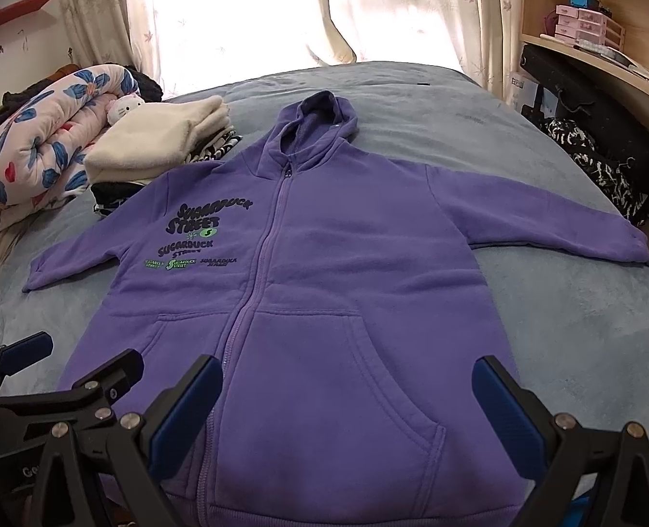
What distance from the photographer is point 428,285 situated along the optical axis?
0.911 feet

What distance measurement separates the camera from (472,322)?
236 millimetres

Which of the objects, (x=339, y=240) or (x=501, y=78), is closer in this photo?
(x=339, y=240)

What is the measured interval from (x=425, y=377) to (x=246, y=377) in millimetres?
146

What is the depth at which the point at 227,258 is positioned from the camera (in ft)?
1.149

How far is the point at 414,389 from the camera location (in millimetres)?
201

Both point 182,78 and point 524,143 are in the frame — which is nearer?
point 524,143

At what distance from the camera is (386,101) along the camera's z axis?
68.6 centimetres

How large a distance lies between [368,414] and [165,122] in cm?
63.5

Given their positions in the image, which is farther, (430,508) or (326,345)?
(326,345)

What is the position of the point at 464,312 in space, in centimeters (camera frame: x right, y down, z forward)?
(12.7, 4.5, 24.6)

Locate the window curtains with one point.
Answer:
[260,1]

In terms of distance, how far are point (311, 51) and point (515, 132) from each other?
3.106ft

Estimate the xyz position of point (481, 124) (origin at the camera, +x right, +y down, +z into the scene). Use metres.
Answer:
(0.357, -0.328, 0.563)

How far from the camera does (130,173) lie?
0.461 m

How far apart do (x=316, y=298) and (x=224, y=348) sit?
101 millimetres

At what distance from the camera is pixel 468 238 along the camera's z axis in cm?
31.9

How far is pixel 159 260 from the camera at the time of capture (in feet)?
1.195
